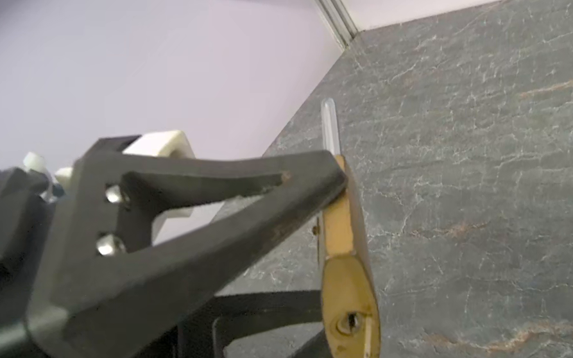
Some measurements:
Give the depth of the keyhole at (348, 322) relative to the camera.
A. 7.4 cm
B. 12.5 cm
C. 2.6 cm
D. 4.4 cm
B
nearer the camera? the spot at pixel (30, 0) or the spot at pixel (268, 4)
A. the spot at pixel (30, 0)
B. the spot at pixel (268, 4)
A
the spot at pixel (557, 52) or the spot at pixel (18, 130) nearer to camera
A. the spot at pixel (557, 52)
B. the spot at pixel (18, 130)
A
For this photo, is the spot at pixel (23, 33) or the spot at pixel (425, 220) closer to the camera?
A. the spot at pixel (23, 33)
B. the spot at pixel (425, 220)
B
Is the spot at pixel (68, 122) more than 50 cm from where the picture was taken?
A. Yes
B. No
A
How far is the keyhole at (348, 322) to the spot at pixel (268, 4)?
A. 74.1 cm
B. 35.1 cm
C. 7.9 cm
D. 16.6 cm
A
